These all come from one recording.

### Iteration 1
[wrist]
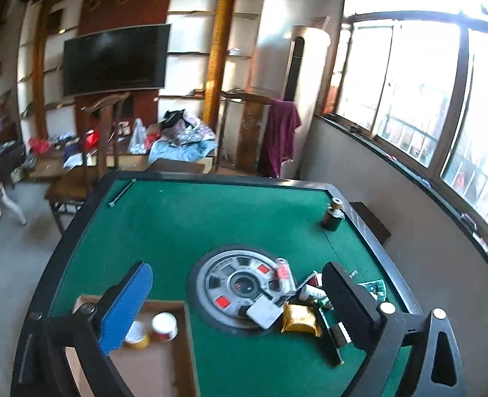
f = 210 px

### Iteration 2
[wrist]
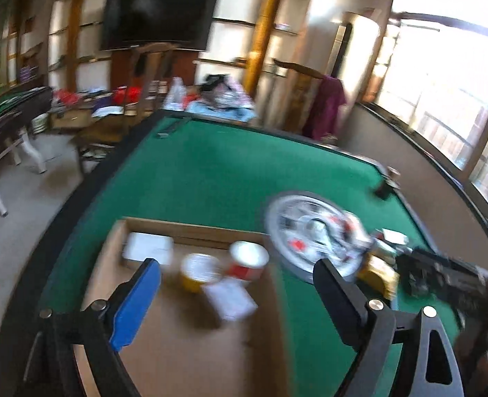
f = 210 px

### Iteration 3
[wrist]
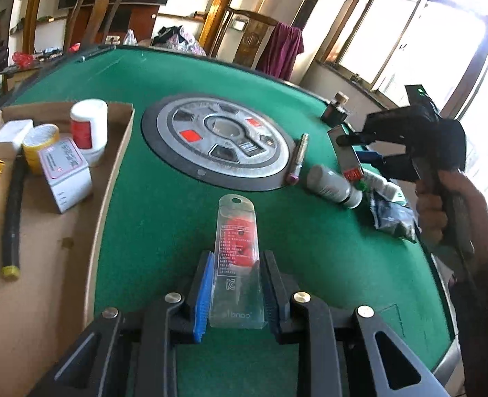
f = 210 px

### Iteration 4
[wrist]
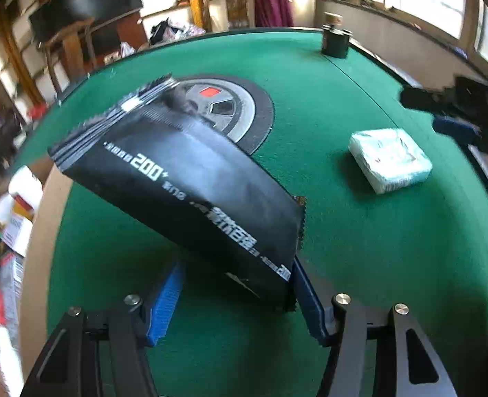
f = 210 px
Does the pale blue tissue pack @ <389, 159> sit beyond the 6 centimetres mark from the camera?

Yes.

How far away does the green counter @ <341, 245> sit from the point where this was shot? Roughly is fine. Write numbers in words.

Thirteen centimetres.

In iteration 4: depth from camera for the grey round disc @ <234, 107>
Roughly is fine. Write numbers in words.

Twenty-two centimetres.

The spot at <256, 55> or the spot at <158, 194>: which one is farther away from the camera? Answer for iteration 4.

The spot at <256, 55>.

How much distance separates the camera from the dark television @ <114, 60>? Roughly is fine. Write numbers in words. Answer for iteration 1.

One hundred forty-six centimetres.

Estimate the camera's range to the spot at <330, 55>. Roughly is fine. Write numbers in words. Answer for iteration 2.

One hundred fifty-four centimetres.

